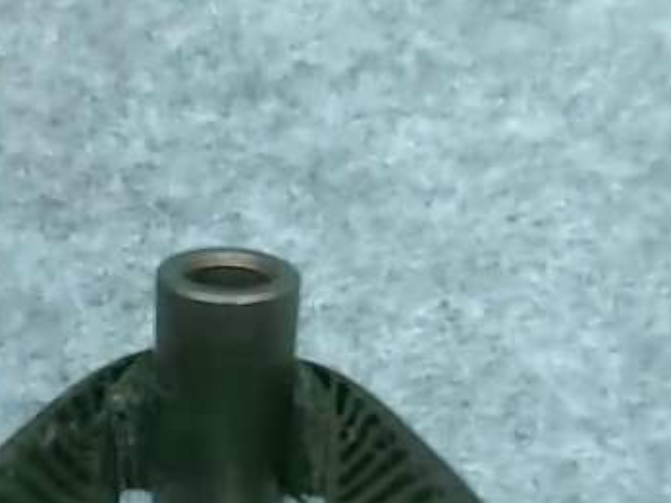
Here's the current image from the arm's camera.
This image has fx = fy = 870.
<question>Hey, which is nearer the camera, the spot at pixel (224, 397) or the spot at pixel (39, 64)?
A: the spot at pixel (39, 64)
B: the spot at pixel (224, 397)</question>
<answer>B</answer>
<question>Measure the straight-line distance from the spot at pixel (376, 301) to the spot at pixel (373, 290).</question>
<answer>0.002 m</answer>
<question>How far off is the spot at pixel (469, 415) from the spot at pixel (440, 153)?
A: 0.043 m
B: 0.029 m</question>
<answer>A</answer>
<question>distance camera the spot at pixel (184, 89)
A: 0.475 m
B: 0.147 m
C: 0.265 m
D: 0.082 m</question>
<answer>B</answer>
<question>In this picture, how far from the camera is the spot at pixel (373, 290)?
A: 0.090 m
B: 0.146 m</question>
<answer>B</answer>
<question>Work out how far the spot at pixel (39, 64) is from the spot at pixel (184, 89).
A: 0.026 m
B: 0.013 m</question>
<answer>A</answer>
